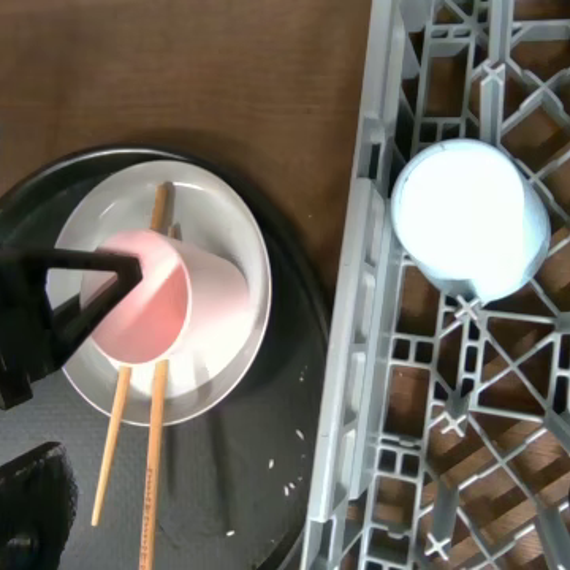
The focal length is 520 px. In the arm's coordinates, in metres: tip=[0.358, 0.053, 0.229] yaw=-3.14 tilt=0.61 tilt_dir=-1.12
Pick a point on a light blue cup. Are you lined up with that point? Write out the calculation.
Light blue cup: at (469, 219)
Where the gripper would land if lowered vertically: (425, 386)
Error right in the image ≈ 0.028 m
Error up in the image ≈ 0.077 m
Image right, in the arm's axes = (cos(yaw), sin(yaw)) = (cos(-3.14), sin(-3.14)) = (-1.000, -0.002)
Image up, in the arm's axes = (-sin(yaw), cos(yaw)) = (0.002, -1.000)
Move = error right × image right + error up × image up = 0.028 × (-1.000, -0.002) + 0.077 × (0.002, -1.000) = (-0.028, -0.077) m
Target = tip + move = (0.358, 0.053) + (-0.028, -0.077) = (0.330, -0.024) m
Distance to move = √((-0.028)² + (-0.077)²) = 0.082 m
Lined up (within 0.02 m)? 0.082 ≥ 0.02, so no
